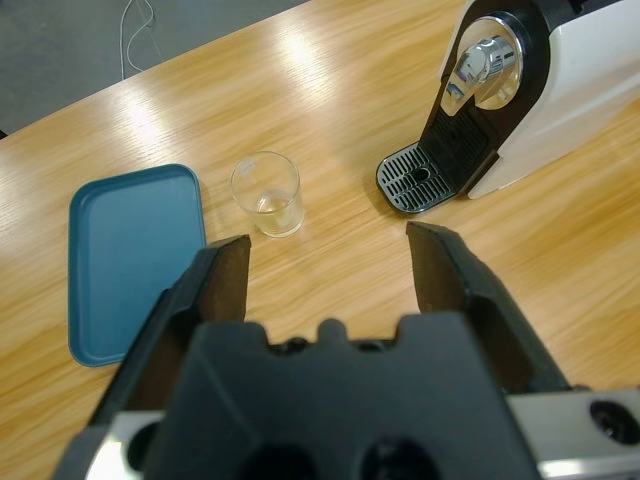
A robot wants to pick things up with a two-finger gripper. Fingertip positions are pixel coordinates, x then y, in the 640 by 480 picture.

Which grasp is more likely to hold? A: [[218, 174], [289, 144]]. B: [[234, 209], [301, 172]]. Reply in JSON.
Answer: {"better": "B", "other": "slips"}

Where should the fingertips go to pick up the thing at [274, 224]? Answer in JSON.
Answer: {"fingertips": [[230, 204], [303, 172]]}

